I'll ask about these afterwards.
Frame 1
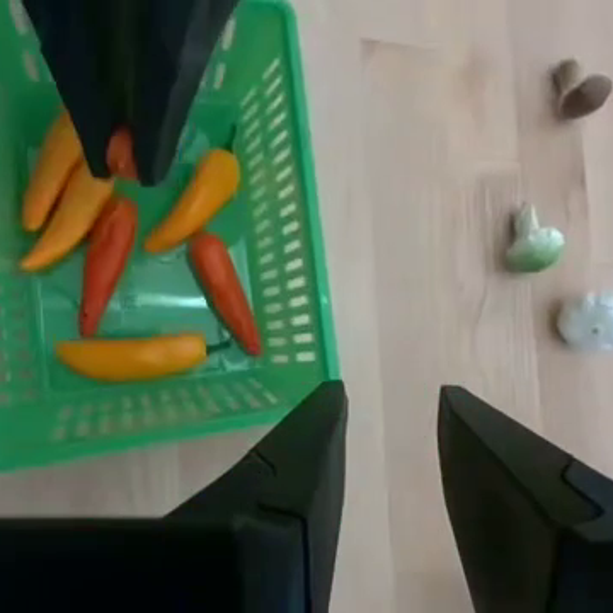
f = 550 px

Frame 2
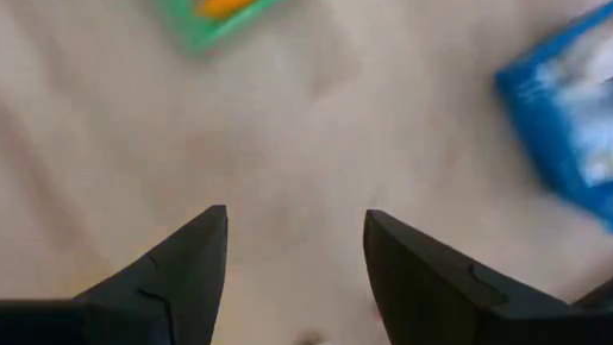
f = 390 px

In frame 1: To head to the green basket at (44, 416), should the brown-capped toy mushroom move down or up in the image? down
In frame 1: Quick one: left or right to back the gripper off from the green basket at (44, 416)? right
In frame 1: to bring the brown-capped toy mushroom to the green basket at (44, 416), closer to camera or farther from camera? closer
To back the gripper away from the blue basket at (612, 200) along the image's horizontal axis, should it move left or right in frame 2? left
